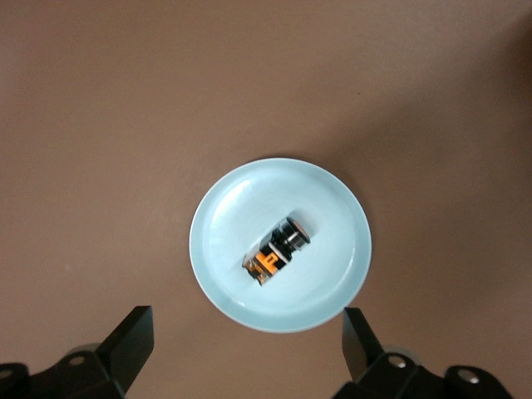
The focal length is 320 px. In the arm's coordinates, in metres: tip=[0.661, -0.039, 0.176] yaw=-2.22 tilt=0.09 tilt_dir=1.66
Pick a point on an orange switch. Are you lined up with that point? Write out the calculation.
Orange switch: pixel (277, 250)
Going straight down, the gripper lands at: (267, 245)
Offset right in the image ≈ 0.009 m
Offset up in the image ≈ -0.004 m
Image right, in the arm's axes = (cos(yaw), sin(yaw)) = (cos(-2.22), sin(-2.22)) = (-0.605, -0.797)
Image up, in the arm's axes = (-sin(yaw), cos(yaw)) = (0.797, -0.605)
Move = offset right × image right + offset up × image up = 0.009 × (-0.605, -0.797) + (-0.004) × (0.797, -0.605) = (-0.009, -0.005) m
Target = tip + move = (0.661, -0.039) + (-0.009, -0.005) = (0.652, -0.044) m
Length of the move = √((-0.009)² + (-0.005)²) = 0.010 m
Lined up (within 0.02 m)? 0.010 < 0.02, so yes
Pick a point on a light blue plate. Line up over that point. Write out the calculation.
Light blue plate: pixel (233, 215)
Going straight down, the gripper lands at: (267, 245)
Offset right in the image ≈ -0.037 m
Offset up in the image ≈ 0.024 m
Image right, in the arm's axes = (cos(yaw), sin(yaw)) = (cos(-2.22), sin(-2.22)) = (-0.605, -0.797)
Image up, in the arm's axes = (-sin(yaw), cos(yaw)) = (0.797, -0.605)
Move = offset right × image right + offset up × image up = -0.037 × (-0.605, -0.797) + 0.024 × (0.797, -0.605) = (0.042, 0.015) m
Target = tip + move = (0.661, -0.039) + (0.042, 0.015) = (0.703, -0.024) m
Length of the move = √(0.042² + 0.015²) = 0.045 m
Lined up to begin with (within 0.02 m)? 0.045 ≥ 0.02, so no
